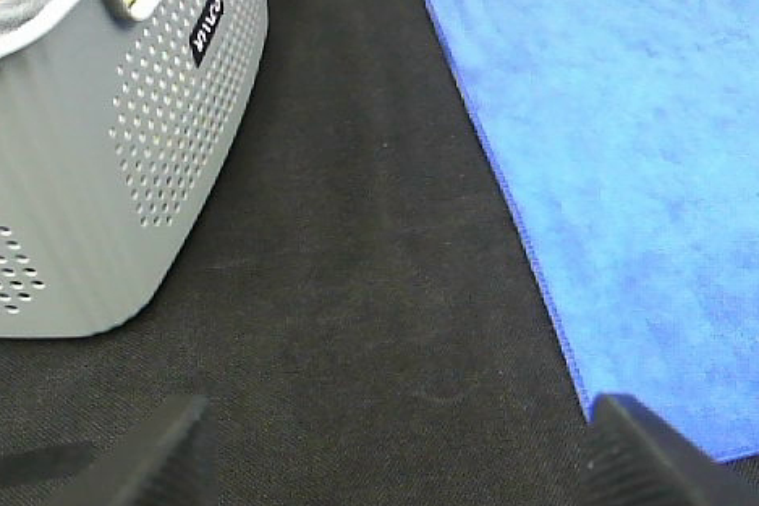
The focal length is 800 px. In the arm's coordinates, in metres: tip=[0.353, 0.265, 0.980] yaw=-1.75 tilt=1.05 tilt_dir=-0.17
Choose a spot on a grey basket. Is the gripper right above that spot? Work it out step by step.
Grey basket: at (78, 165)
Where the gripper would land: below the picture
Offset right in the picture: about -0.137 m
Offset up in the picture: about 0.195 m
Picture right, in the arm's axes = (cos(yaw), sin(yaw)) = (cos(-1.75), sin(-1.75)) = (-0.178, -0.984)
Picture up, in the arm's axes = (-sin(yaw), cos(yaw)) = (0.984, -0.178)
Move = offset right * picture right + offset up * picture up = -0.137 * (-0.178, -0.984) + 0.195 * (0.984, -0.178) = (0.216, 0.100) m
Goal = tip + move = (0.353, 0.265) + (0.216, 0.100) = (0.569, 0.365) m
Distance to move = sqrt(0.216^2 + 0.100^2) = 0.238 m
Lined up (within 0.02 m)? 0.238 >= 0.02, so no
